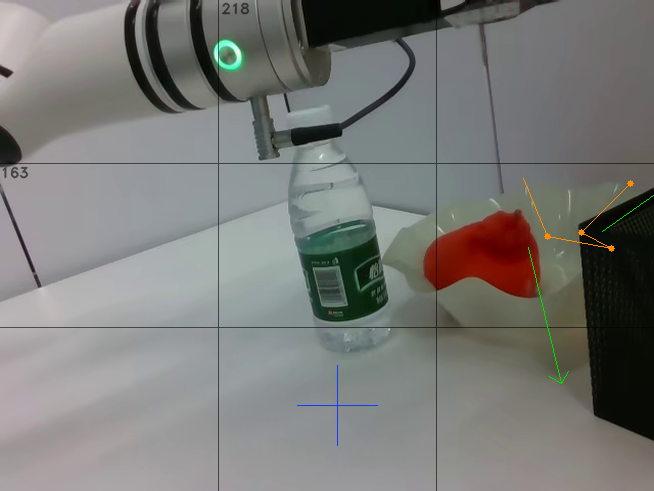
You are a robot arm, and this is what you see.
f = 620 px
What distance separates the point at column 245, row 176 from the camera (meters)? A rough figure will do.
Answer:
0.90 meters
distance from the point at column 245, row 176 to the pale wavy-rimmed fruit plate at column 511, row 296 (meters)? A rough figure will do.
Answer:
0.59 meters
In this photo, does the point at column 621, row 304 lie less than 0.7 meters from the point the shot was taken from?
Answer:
yes
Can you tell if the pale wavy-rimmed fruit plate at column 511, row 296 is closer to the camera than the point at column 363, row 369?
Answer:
yes
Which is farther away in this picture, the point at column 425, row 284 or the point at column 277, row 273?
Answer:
the point at column 277, row 273
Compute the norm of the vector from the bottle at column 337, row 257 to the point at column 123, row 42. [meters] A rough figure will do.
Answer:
0.19 meters
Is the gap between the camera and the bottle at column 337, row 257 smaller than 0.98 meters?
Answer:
yes
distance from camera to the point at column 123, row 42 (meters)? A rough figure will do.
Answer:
0.35 meters
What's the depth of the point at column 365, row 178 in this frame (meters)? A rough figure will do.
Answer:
0.82 meters
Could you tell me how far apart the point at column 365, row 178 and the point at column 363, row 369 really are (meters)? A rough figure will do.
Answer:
0.43 meters
